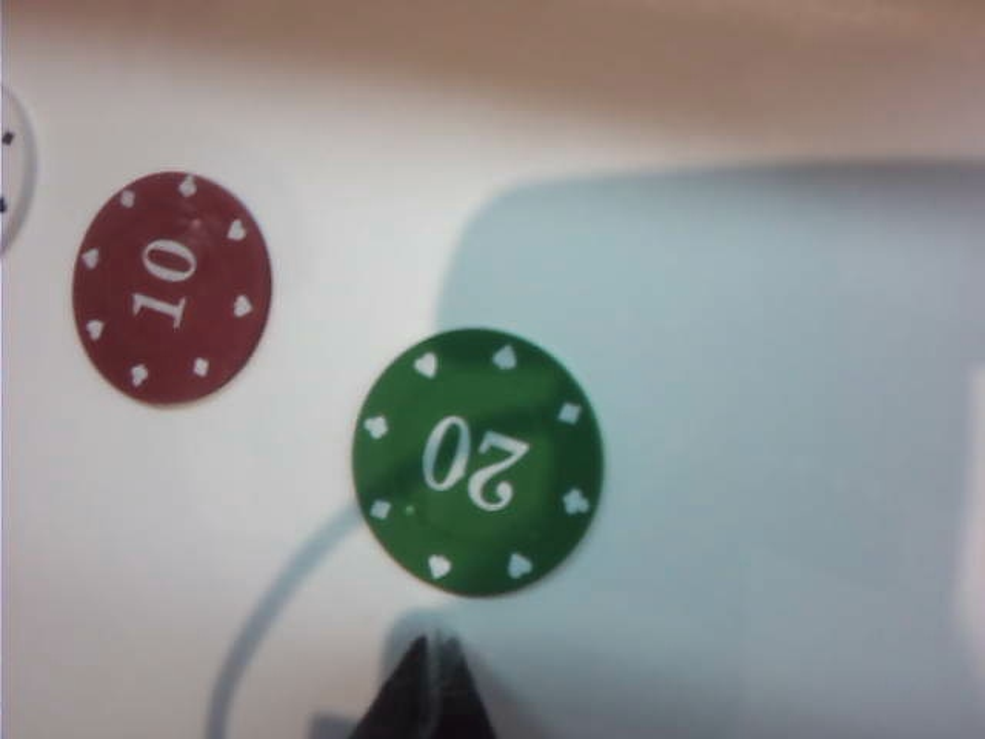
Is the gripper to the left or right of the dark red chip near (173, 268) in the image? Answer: right
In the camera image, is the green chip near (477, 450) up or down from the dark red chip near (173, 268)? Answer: down
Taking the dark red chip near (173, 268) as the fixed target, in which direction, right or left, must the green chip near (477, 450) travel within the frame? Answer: left
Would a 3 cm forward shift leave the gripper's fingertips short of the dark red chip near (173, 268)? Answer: yes
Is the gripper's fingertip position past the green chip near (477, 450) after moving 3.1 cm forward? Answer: yes
